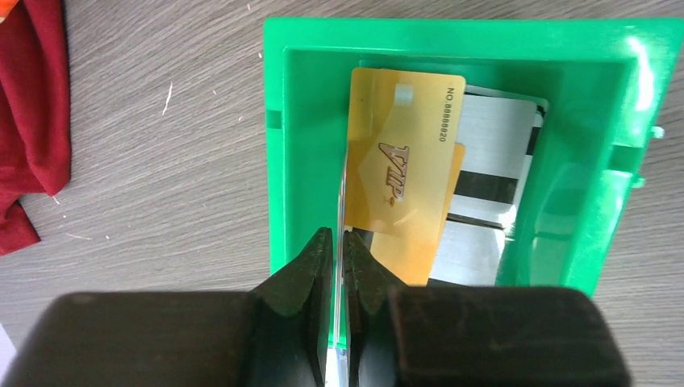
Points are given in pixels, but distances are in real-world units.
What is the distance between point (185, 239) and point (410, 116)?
0.692ft

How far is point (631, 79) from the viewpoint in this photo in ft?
0.341

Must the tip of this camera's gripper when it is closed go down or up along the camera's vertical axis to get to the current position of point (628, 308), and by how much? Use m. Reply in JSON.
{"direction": "down", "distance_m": 0.041}

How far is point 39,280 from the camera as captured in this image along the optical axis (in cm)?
39.0

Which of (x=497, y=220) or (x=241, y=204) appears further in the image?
(x=241, y=204)

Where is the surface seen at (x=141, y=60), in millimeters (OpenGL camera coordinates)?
(-141, 95, -242)

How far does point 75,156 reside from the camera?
0.986 feet

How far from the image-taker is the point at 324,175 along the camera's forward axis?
0.182 meters

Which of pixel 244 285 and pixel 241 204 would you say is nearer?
pixel 241 204

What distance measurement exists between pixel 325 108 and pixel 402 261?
9.1 centimetres

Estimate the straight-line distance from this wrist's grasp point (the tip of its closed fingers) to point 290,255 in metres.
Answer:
0.030

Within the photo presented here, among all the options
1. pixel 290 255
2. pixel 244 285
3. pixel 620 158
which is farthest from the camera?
pixel 244 285

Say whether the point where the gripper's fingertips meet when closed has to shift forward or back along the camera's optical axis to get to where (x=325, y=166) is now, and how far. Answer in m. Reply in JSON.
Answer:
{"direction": "forward", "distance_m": 0.031}

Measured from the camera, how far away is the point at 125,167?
282 mm

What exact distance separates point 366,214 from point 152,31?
0.191 meters

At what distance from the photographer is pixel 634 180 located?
4.51 inches

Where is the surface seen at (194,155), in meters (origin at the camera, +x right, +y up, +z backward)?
(-0.106, 0.029, -0.252)

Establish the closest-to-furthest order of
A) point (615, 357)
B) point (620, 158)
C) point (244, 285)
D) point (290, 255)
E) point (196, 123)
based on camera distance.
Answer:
point (615, 357) → point (620, 158) → point (290, 255) → point (196, 123) → point (244, 285)

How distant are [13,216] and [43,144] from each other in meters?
0.125

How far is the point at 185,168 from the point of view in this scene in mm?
259

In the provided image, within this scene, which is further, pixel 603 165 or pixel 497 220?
pixel 497 220

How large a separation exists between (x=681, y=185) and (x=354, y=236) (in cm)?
15.2

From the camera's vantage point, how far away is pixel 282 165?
0.504 feet

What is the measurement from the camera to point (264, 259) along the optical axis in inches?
10.20

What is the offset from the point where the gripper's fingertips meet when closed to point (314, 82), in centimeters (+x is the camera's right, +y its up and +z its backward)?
(-1.0, 6.8, -0.6)

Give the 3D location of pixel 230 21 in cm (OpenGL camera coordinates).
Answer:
(-6.8, 10.6, -20.9)

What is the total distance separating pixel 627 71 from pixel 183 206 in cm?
27.3
